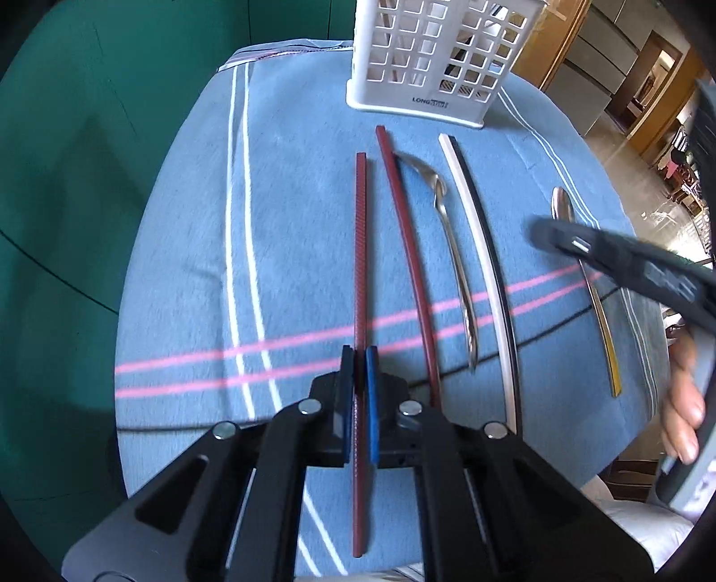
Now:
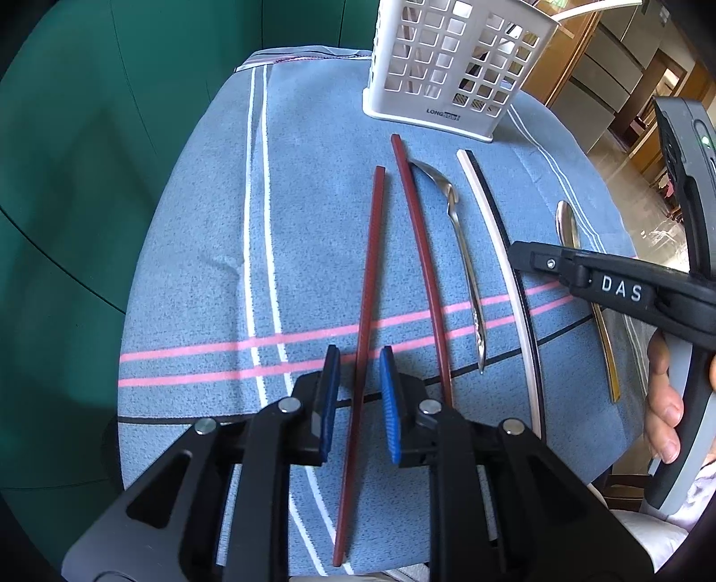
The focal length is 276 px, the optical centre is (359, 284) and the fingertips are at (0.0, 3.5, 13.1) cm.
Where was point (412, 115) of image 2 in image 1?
[398, 105]
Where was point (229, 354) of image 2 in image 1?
[216, 362]
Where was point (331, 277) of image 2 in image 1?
[314, 280]
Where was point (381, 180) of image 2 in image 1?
[366, 174]
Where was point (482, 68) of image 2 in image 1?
[467, 53]
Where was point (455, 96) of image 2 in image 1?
[441, 83]
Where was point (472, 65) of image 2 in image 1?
[458, 49]
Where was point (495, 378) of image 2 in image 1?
[488, 378]
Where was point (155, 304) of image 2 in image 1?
[144, 315]
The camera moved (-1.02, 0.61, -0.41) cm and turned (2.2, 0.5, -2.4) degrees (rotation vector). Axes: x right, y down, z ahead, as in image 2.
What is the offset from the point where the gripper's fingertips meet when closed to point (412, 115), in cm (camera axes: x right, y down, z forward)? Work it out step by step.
In image 1: (398, 105)
Lens distortion: too large to triangulate
Depth by eye ≈ 22.0 cm
Right of the camera ≈ 5.0 cm
Down from the camera ≈ -15.8 cm
From the fingertips = (right, down, depth) - fingertips = (5.0, -15.8, 22.0) - (0.0, 3.5, 13.1) = (5.0, -19.3, 8.9) cm
Between the fingers? no
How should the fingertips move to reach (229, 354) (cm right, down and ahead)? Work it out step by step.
In image 1: (216, 362)
Lens distortion: too large to triangulate
Depth by eye ≈ 12.3 cm
Right of the camera ≈ -6.4 cm
Down from the camera ≈ 3.4 cm
From the fingertips = (right, down, depth) - fingertips = (-6.4, 3.4, 12.3) - (0.0, 3.5, 13.1) = (-6.4, -0.1, -0.8) cm
Between the fingers? no
